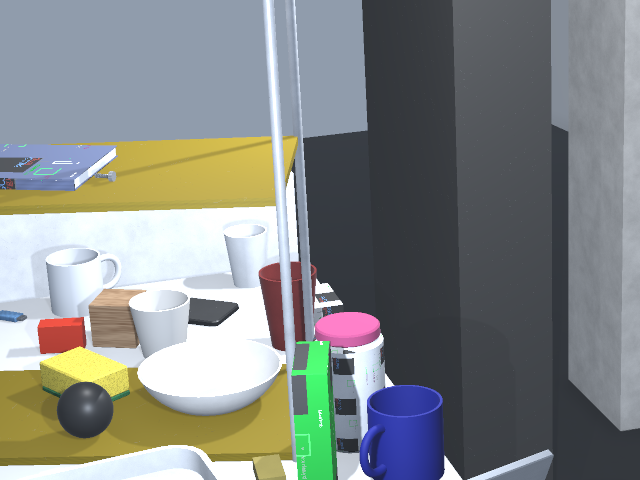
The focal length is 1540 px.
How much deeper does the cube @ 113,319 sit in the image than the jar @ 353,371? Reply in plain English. In this image, the cube @ 113,319 is behind the jar @ 353,371 by roughly 0.36 metres.
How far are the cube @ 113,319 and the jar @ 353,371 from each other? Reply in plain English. The distance separating the cube @ 113,319 and the jar @ 353,371 is roughly 0.48 metres.
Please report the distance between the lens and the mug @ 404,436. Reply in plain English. The image puts the mug @ 404,436 at a depth of 1.67 metres.
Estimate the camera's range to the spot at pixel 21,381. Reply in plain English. In this image, the depth of the spot at pixel 21,381 is roughly 2.00 metres.
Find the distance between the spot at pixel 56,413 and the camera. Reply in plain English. Measured from the camera, the spot at pixel 56,413 is 1.90 metres away.
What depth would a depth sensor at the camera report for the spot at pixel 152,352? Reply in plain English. Judging by eye, the spot at pixel 152,352 is 2.06 metres from the camera.
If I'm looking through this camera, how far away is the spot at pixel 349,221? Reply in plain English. The spot at pixel 349,221 lies at roughly 5.56 metres from the camera.
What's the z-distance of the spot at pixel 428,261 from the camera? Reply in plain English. In this image, the depth of the spot at pixel 428,261 is roughly 3.13 metres.
